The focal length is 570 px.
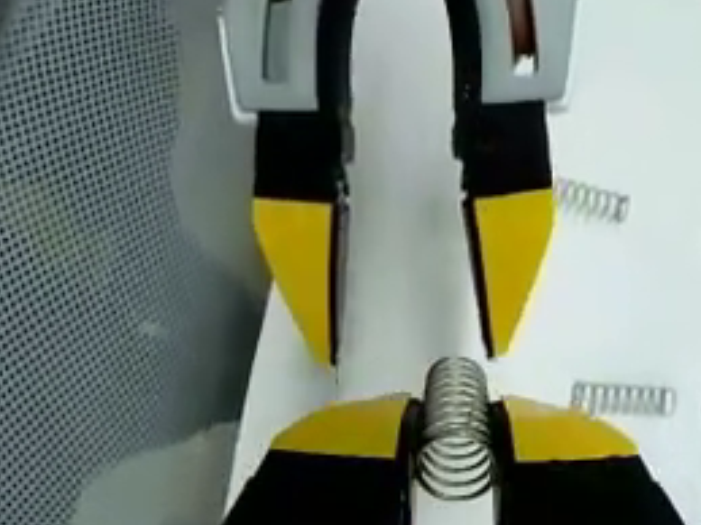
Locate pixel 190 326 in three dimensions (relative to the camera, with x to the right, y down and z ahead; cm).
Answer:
(-8.6, 3.6, 30.1)

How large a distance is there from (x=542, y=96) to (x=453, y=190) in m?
0.17

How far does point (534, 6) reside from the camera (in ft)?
0.41

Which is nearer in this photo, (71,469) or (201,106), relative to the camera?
(71,469)

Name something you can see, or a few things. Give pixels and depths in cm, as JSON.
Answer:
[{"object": "loose spring", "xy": [591, 201], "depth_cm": 29.3}]

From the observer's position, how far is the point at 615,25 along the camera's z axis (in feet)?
1.06

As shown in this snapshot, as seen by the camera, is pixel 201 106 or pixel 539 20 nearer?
pixel 539 20

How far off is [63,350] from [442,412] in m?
0.19

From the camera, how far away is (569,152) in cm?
30.3

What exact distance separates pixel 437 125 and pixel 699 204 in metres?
0.16

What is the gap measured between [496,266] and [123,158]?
0.616ft

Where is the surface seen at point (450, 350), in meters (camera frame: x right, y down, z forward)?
(0.049, 0.045, 0.283)

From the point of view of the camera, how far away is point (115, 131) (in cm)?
24.5

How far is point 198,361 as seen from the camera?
0.999 feet

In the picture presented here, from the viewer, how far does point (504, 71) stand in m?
0.13

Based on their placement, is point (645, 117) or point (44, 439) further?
point (645, 117)

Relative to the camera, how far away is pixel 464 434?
4.56 inches

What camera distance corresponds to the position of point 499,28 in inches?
5.05
